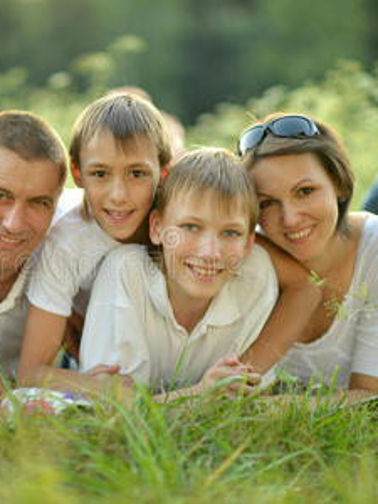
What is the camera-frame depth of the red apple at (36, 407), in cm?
237.1
